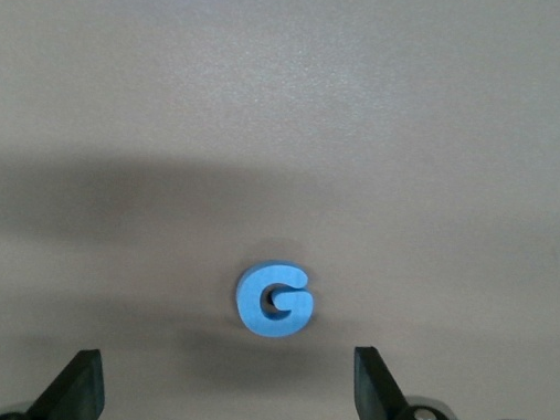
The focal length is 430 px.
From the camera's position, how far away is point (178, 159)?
6.55 inches

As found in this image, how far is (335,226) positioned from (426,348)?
73 mm

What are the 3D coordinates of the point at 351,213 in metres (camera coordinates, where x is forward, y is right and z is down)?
(0.181, 0.030, 0.002)

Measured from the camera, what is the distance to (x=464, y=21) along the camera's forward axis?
0.173 meters

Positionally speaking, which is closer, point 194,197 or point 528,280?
point 194,197

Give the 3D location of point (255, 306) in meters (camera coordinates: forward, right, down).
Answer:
(0.176, -0.010, 0.039)

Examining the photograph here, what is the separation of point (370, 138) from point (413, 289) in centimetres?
6.9

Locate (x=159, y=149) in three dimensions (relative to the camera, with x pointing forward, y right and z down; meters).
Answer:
(0.165, -0.047, -0.024)

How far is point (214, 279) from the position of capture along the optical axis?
17.8 centimetres

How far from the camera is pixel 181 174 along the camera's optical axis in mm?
168

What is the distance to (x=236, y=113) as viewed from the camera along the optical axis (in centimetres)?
16.6

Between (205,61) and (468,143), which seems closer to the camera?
(205,61)

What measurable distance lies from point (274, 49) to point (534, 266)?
0.150 m

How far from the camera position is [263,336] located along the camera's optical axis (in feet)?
0.609

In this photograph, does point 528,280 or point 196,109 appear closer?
point 196,109

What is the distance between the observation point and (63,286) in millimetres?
169

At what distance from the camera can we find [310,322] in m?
0.188

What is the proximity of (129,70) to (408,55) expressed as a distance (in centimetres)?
11.0

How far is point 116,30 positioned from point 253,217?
8.9 cm

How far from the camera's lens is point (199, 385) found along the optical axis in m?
0.185

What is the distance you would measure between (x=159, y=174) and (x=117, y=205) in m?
0.021
